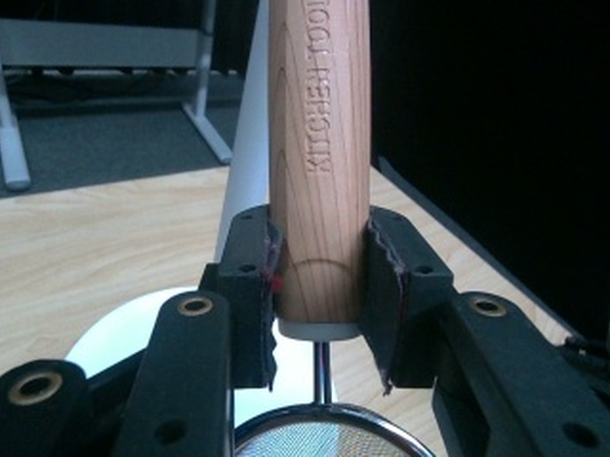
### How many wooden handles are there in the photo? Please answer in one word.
One

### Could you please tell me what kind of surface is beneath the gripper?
It is a light wood-patterned tabletop.

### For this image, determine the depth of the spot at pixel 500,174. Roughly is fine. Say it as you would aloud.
One hundred twenty-two centimetres

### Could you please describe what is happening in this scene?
A black two-fingered gripper is holding a kitchen tool by its wooden handle, with a metal mesh strainer at the lower end. Below it are a light wood-patterned surface and a round white object. In the background there are light-coloured metal legs on a dark floor.

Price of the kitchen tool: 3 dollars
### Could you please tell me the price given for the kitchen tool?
The kitchen tool's price is 3 dollars.

